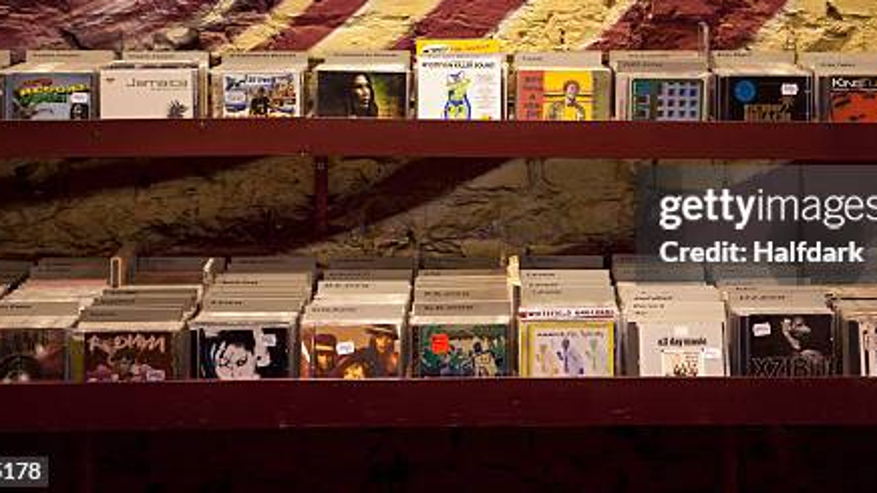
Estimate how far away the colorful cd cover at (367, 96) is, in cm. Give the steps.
Endpoints: (315, 93), (408, 95)
Real size ≈ 19.9 cm
Size in pixels = √((408 − 315)² + (95 − 93)²) = 93 px
Focal length ≈ 1620 px
Depth = focal length × real size / size in pixels = 1620 × 19.9 / 93 = 346.6 cm
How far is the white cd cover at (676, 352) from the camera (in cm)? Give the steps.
Endpoints: (637, 349), (725, 349)
Real size ≈ 18.2 cm
Size in pixels = 725 − 637 = 88 px
Depth = focal length × real size / size in pixels = 1620 × 18.2 / 88 = 335.0 cm
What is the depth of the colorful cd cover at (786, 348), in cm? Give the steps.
Endpoints: (738, 348), (834, 347)
Real size ≈ 19.8 cm
Size in pixels = √((834 − 738)² + (348 − 347)²) = 96 px
Depth = focal length × real size / size in pixels = 1620 × 19.8 / 96 = 334.1 cm
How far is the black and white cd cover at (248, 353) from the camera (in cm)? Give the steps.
Endpoints: (191, 353), (291, 352)
Real size ≈ 20.5 cm
Size in pixels = √((291 − 191)² + (353 − 352)²) = 100 px
Depth = focal length × real size / size in pixels = 1620 × 20.5 / 100 = 332.1 cm
